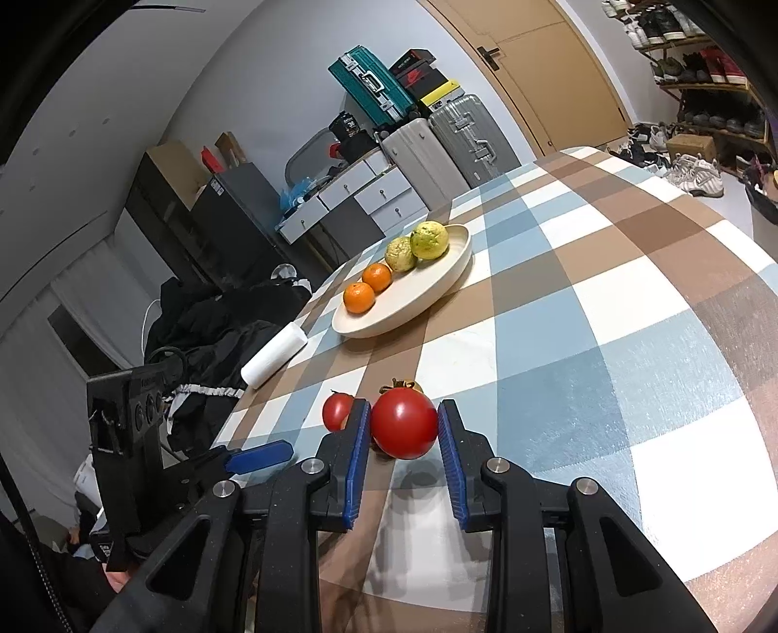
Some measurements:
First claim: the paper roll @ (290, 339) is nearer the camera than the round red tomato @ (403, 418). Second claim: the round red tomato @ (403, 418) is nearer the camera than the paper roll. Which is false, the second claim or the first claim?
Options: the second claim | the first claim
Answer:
the first claim
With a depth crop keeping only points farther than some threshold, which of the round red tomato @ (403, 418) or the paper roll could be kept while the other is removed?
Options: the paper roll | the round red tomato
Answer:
the paper roll
